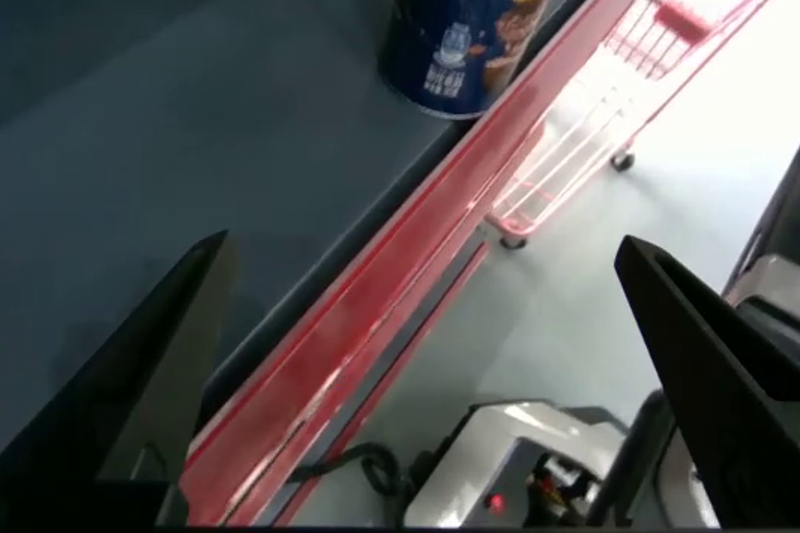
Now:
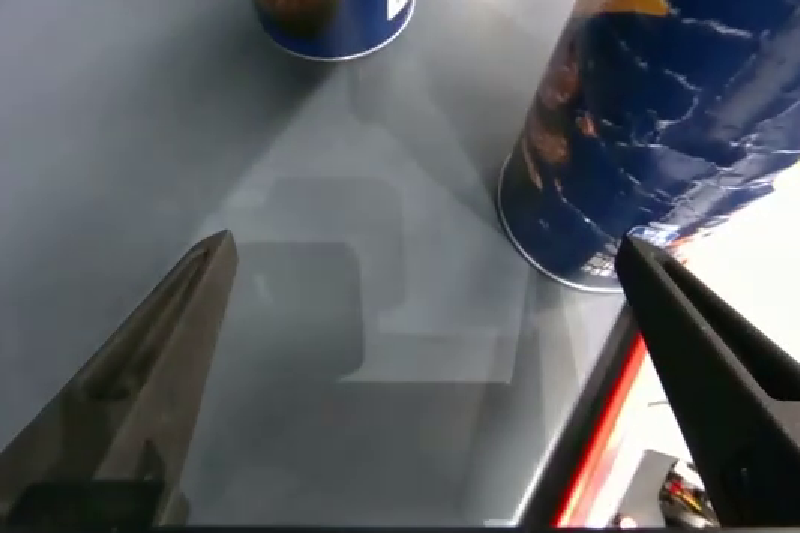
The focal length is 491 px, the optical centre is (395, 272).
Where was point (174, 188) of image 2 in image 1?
out of view
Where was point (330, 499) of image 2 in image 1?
[247, 173]
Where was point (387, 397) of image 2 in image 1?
[298, 127]
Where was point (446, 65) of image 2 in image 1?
out of view
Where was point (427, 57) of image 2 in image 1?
out of view
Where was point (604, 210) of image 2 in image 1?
[447, 7]
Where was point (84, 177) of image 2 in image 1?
out of view
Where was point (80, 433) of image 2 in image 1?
on the gripper
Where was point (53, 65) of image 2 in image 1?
out of view
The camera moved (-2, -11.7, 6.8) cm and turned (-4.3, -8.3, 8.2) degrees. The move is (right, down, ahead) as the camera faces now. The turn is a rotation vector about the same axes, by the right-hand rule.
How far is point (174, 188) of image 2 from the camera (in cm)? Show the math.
In image 1: out of view, so can't triangulate
Estimated depth ≈ 18.2 cm
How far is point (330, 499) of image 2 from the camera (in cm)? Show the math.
In image 1: (247, 173)
Lens distortion: small
Without the rotation = (247, 173) rotated by (4.3, 8.3, -8.2) degrees = (305, 155)
Disparity in y = 155 - 499 = -344 px
Pixels from centre = 155 - 272 = -117 px
Depth = (focal length × move down - pixels from centre × move ahead) / disparity = (491 × (-11.7) - (-117) × 6.8) / (-344) = (-5744.7 - (-795.6)) / (-344) = -4949.1 / (-344) = 14.4 cm
